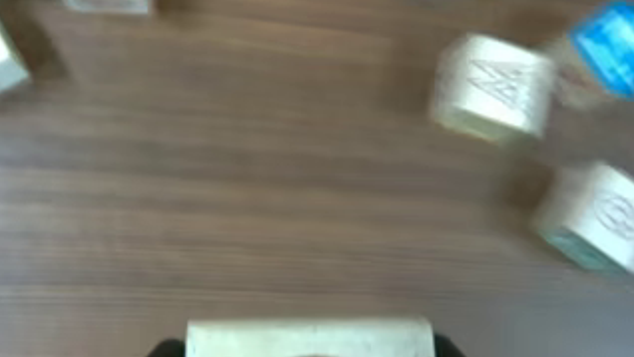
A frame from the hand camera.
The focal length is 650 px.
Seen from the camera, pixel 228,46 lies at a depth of 25.4 centimeters.
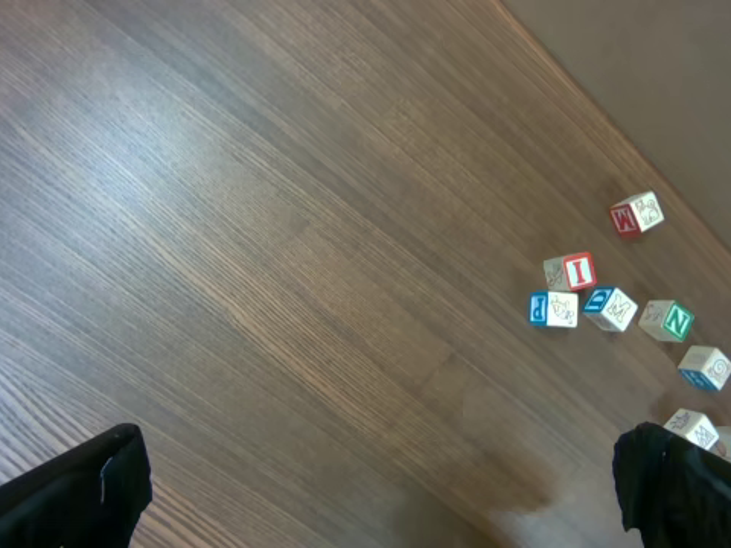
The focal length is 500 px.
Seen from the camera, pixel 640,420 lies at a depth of 46.6 centimeters.
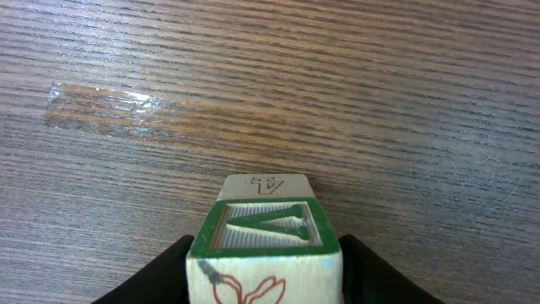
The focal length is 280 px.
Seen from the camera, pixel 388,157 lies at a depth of 10.8 centimeters.
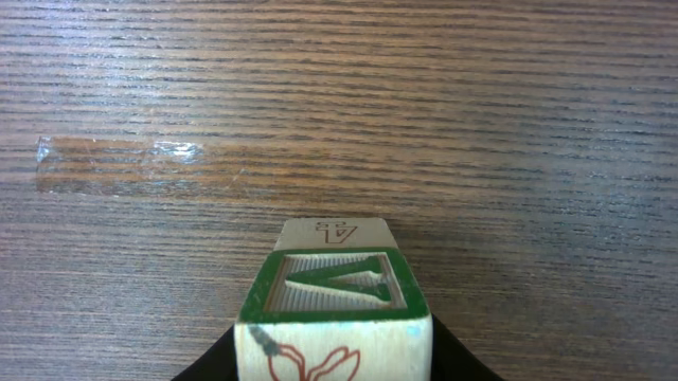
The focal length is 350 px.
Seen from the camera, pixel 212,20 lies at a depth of 9.8 centimeters.
